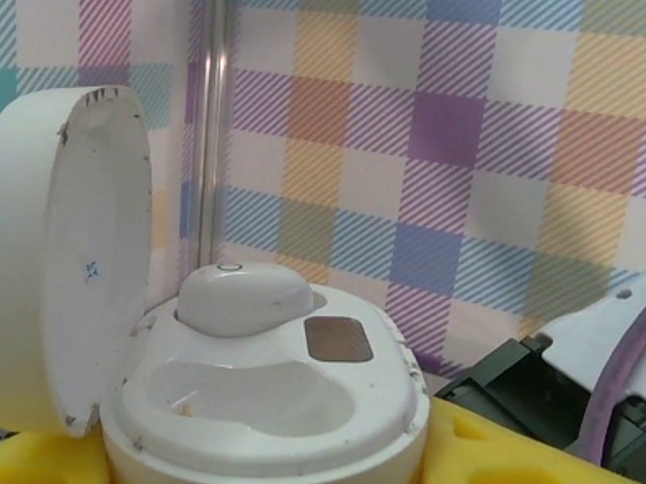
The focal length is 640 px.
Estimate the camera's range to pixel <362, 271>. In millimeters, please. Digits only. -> 921
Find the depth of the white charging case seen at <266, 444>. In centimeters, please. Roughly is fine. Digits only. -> 6
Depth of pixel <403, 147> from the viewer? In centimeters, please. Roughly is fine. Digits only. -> 85
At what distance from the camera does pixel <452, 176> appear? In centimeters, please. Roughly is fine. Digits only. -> 84
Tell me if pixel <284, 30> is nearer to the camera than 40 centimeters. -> nope
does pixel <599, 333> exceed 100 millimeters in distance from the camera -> yep
